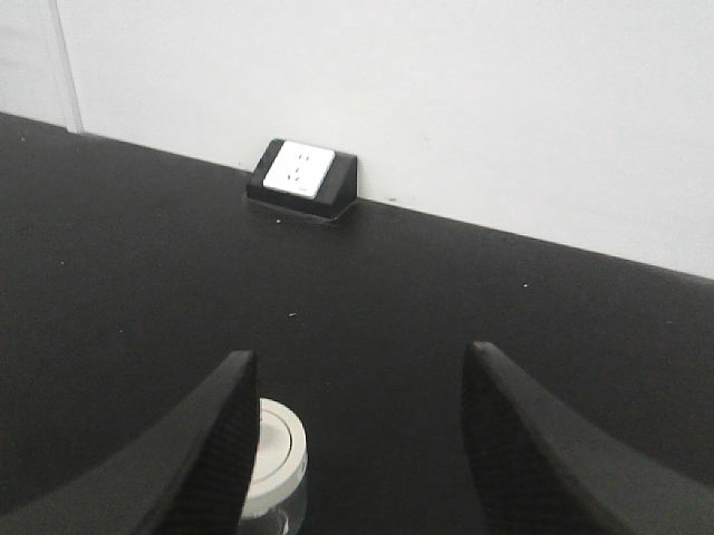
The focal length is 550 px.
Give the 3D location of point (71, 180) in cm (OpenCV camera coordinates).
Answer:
(-44.3, -10.9, 86.9)

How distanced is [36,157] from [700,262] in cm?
101.8

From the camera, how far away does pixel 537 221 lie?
0.76 m

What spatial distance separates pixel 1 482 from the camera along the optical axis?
16.43 inches

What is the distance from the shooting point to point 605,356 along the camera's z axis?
571 mm

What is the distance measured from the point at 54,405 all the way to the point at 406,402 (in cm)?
31.0

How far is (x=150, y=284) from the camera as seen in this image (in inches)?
25.32

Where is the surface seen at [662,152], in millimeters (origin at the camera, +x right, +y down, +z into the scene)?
(365, -116, 659)

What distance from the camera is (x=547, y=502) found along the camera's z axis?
0.247ft

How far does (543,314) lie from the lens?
0.63 m

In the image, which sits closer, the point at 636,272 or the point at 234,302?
the point at 234,302

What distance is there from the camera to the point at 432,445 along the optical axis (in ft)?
1.52

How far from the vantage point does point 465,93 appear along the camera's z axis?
0.72 meters

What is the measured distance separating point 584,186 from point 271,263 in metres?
0.41

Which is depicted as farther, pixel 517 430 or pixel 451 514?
pixel 451 514

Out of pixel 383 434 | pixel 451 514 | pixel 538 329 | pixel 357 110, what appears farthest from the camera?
pixel 357 110

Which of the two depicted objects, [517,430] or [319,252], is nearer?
[517,430]

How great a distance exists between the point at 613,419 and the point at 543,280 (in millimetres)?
218

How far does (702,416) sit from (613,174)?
1.014 ft

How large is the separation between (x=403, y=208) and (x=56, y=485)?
56.6cm

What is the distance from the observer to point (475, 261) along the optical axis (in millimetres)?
714

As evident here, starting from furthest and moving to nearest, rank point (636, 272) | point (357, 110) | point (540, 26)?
point (357, 110)
point (636, 272)
point (540, 26)

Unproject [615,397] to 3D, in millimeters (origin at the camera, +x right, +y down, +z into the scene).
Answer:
(245, 140, 523)
